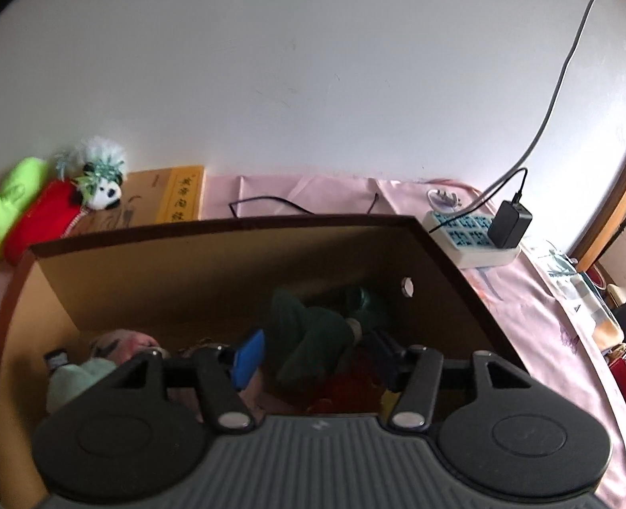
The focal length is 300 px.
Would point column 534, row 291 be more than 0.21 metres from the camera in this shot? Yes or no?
Yes.
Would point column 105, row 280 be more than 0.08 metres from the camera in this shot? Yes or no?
Yes.
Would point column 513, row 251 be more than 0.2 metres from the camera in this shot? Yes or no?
Yes.
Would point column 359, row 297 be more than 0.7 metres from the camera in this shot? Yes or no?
No.
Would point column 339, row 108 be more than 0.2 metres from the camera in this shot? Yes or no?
Yes.
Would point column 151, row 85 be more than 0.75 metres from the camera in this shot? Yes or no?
No.
